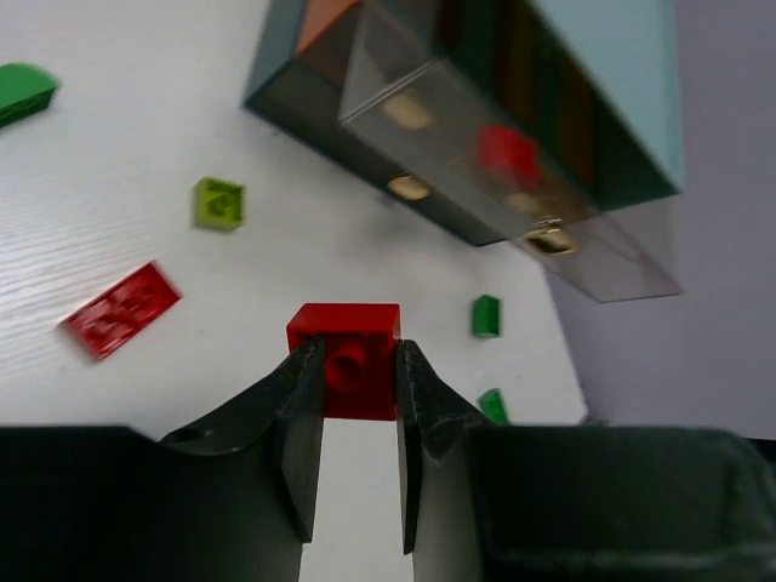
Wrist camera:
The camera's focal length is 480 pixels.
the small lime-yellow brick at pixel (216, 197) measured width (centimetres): 4
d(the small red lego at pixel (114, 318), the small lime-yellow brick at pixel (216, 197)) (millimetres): 114
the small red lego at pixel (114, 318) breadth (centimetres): 3
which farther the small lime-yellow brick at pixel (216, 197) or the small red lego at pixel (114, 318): small lime-yellow brick
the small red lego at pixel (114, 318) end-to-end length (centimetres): 6
